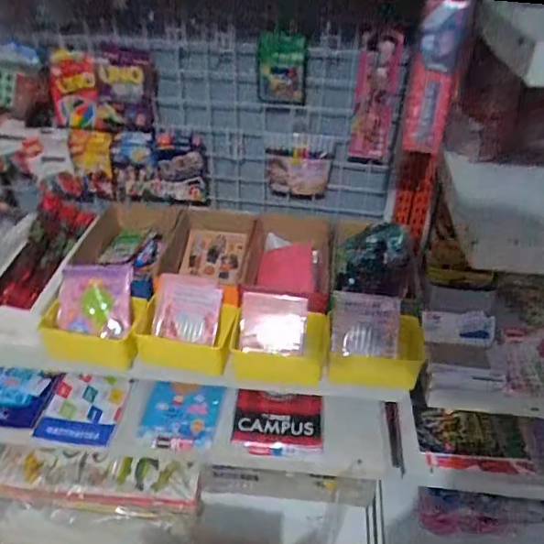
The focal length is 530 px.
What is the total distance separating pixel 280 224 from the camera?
1112mm

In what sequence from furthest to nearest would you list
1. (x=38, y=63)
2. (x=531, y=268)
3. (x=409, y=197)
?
(x=409, y=197) > (x=38, y=63) > (x=531, y=268)

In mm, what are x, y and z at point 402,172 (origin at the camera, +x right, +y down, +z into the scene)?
(266, -203, 1072)

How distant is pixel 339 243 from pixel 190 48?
47.8 centimetres

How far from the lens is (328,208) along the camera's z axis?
3.654 ft

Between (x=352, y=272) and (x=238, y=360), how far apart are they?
0.29 metres

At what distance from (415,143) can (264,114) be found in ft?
1.08

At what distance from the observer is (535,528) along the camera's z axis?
1160mm

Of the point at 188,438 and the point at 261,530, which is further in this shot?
the point at 261,530

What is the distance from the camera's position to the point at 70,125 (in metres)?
0.99

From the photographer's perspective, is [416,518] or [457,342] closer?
[457,342]

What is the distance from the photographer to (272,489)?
125.6cm

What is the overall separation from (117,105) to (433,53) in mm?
560

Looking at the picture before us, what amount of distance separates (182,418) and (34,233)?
0.48m

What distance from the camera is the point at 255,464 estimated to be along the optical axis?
1.06 metres

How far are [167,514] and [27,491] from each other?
1.047 ft

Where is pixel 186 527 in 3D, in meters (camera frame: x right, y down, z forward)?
(-0.195, 0.580, 1.194)

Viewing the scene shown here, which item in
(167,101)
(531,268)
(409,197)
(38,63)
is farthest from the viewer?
(409,197)

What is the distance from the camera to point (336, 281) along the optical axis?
1.00m

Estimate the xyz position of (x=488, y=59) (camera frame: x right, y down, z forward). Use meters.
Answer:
(0.291, -0.285, 0.706)

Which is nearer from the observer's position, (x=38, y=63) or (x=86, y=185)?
(x=38, y=63)

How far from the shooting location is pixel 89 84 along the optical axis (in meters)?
0.93

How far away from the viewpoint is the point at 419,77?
0.71m
